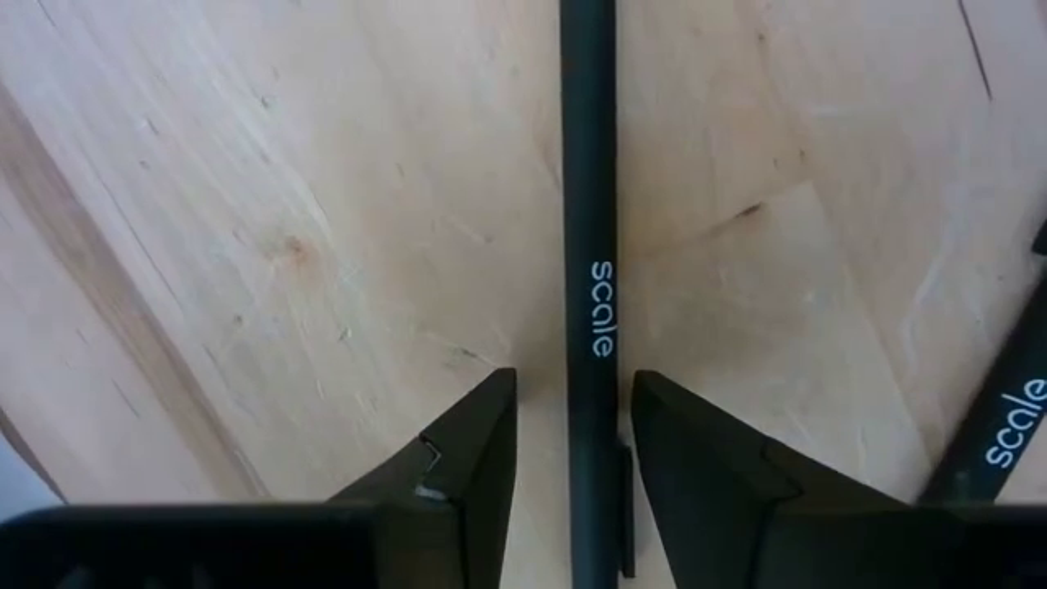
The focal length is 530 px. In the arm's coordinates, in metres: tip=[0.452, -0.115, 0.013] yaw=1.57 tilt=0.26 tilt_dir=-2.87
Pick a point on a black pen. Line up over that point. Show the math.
Black pen: at (588, 246)
Going straight down, the gripper lands at: (577, 391)
Gap right in the image: about 0.002 m
Gap up in the image: about 0.029 m
Image right, in the arm's axes = (cos(yaw), sin(yaw)) = (cos(1.57), sin(1.57)) = (0.001, 1.000)
Image up, in the arm's axes = (-sin(yaw), cos(yaw)) = (-1.000, 0.001)
Move = gap right * image right + gap up * image up = 0.002 * (0.001, 1.000) + 0.029 * (-1.000, 0.001) = (-0.029, 0.002) m
Target = tip + move = (0.452, -0.115) + (-0.029, 0.002) = (0.423, -0.113) m
Distance to move = sqrt((-0.029)^2 + 0.002^2) = 0.029 m
Lined up before moving (within 0.02 m)? 0.029 >= 0.02, so no
